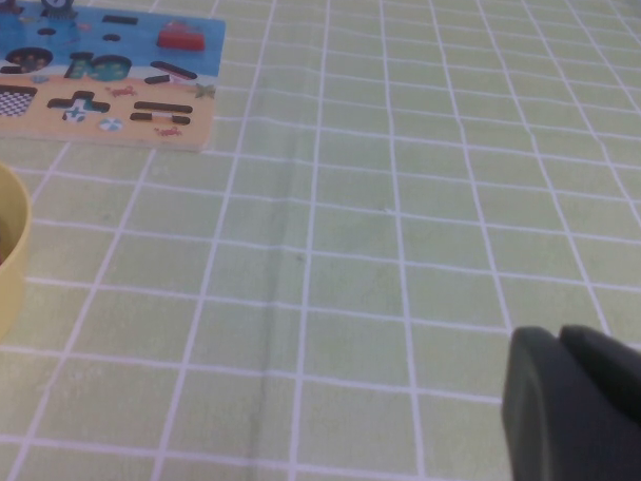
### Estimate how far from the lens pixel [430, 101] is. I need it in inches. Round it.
19 in.

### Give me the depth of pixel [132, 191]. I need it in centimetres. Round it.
36 cm.

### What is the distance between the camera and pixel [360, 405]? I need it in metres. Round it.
0.26 m.

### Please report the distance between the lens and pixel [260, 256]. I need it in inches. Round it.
13 in.

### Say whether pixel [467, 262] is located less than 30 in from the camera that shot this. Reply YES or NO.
YES.

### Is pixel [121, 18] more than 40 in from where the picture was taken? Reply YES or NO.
NO.

